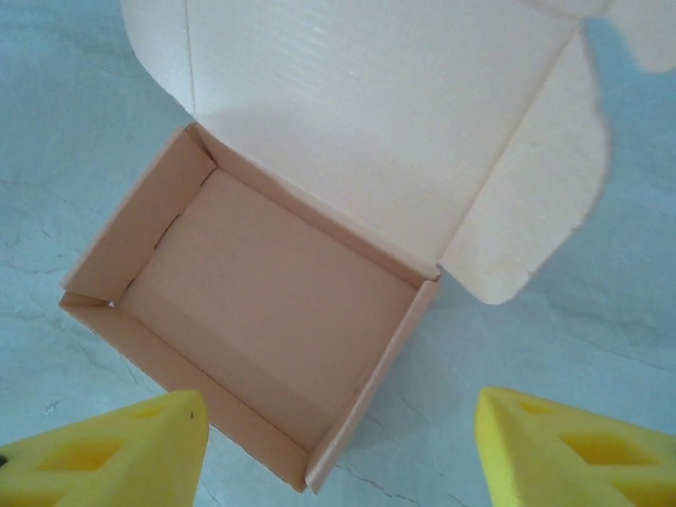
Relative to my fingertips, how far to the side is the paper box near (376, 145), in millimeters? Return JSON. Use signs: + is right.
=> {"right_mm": 14}
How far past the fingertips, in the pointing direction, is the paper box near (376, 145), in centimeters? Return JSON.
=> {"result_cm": 8.7}
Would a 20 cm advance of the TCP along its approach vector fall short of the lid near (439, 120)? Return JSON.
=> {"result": false}
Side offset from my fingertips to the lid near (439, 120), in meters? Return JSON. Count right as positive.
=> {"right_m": 0.032}
